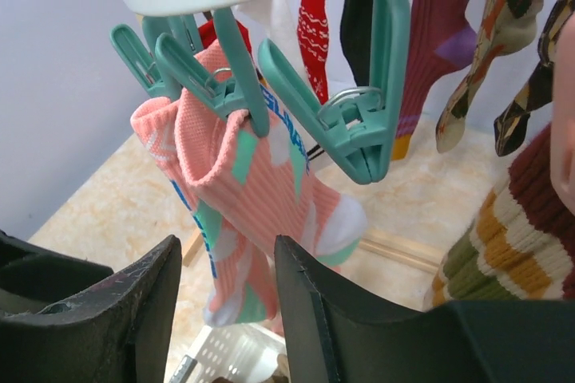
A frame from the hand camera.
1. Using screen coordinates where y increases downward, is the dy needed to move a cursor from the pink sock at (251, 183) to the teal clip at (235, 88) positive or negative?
Negative
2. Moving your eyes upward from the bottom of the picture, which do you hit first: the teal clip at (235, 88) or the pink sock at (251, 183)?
The pink sock
